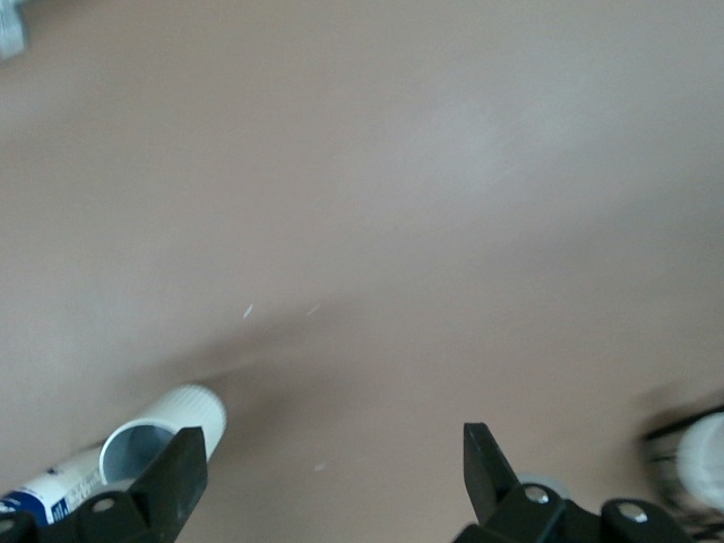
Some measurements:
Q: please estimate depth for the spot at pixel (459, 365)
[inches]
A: 18.1
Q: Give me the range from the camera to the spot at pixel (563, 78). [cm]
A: 43.5
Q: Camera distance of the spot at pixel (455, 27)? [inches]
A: 16.8
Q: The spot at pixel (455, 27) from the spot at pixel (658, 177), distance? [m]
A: 0.258
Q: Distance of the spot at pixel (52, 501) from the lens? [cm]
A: 33.2
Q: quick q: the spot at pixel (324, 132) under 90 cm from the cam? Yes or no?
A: Yes
